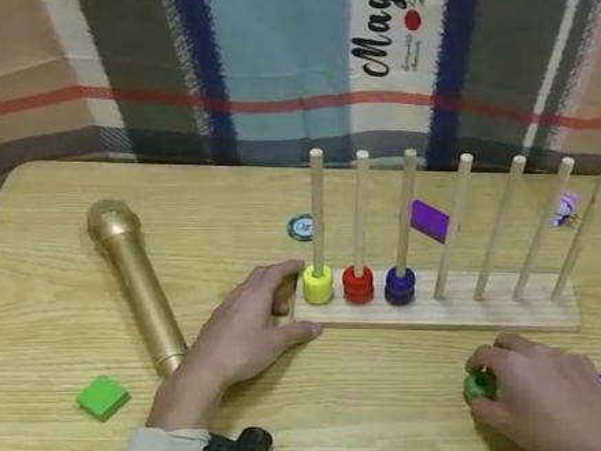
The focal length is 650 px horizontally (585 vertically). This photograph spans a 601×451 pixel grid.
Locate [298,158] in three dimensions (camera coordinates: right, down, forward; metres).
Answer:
(0.000, -0.086, 0.779)

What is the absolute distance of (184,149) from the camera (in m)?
0.791

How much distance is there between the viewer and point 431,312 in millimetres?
611

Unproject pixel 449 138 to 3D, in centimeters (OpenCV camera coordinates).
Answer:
(17.1, -11.2, 73.7)

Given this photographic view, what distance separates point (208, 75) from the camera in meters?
0.684

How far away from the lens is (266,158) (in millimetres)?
775

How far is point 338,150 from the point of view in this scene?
757 millimetres

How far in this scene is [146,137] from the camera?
0.782 m

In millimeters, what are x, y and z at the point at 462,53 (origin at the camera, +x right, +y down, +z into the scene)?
(160, -189, 635)

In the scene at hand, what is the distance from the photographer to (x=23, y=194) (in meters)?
0.757

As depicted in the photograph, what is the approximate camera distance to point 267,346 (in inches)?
21.69

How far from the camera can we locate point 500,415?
48.0 centimetres
